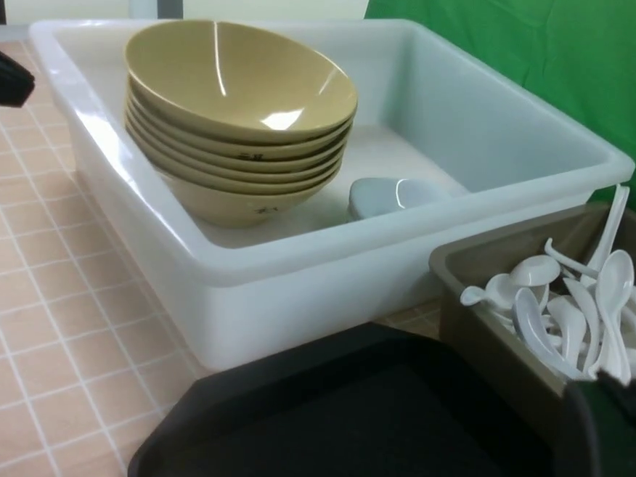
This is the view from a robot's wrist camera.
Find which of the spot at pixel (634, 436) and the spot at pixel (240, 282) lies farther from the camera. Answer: The spot at pixel (240, 282).
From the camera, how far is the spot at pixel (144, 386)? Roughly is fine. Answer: 53 cm.
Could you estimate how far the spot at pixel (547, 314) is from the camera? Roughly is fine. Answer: 62 cm.
